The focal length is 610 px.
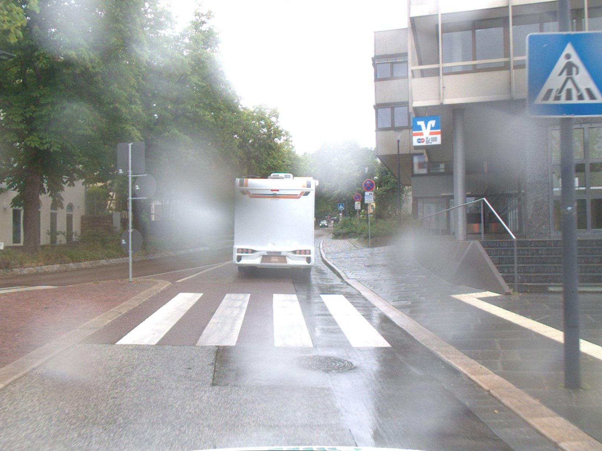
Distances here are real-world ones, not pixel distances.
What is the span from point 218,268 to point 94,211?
70.5ft

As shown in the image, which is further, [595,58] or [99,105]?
[99,105]

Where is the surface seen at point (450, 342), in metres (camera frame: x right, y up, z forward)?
(1.87, -1.40, 7.67)

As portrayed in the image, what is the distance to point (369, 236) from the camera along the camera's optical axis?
32.5 m

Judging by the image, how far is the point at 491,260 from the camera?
12.8 m

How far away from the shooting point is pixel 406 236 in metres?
30.1

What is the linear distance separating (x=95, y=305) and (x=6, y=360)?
4.66 meters

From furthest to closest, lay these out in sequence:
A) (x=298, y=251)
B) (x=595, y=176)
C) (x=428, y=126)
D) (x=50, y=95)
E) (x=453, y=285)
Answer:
(x=428, y=126), (x=50, y=95), (x=595, y=176), (x=298, y=251), (x=453, y=285)

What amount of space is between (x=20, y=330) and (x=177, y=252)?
827 inches

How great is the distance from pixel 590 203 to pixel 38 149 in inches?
727

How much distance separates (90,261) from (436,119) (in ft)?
45.4

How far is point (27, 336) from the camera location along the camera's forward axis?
8.00 meters

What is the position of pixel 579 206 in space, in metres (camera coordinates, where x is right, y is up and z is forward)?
(8.46, 0.56, 18.73)

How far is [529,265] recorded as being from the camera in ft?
40.7

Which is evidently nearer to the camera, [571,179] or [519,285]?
[519,285]

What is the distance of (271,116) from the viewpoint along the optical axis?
56.6 meters

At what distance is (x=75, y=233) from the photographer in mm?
32715

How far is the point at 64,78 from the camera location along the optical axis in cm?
1923

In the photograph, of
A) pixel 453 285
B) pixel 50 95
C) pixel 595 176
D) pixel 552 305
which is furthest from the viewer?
pixel 50 95

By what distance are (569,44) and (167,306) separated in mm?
7770

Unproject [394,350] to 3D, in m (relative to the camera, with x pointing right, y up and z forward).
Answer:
(1.13, -1.44, 7.40)

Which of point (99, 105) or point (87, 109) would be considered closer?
point (87, 109)

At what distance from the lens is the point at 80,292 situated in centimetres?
1285
